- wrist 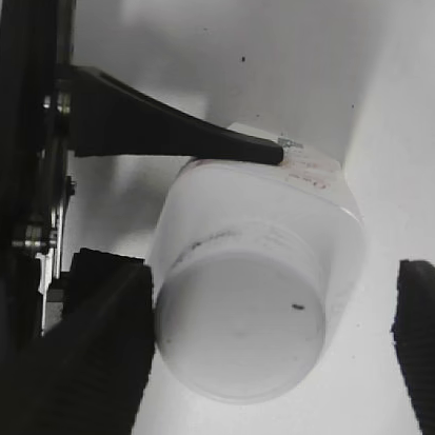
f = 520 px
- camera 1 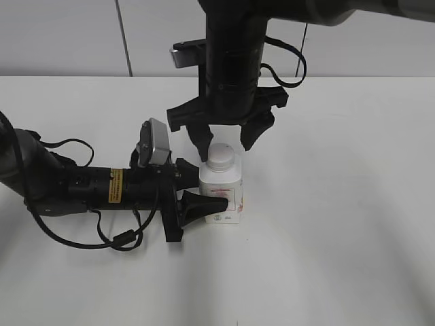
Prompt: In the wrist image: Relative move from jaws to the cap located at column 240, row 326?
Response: 9 millimetres left, 4 millimetres down and 4 millimetres back

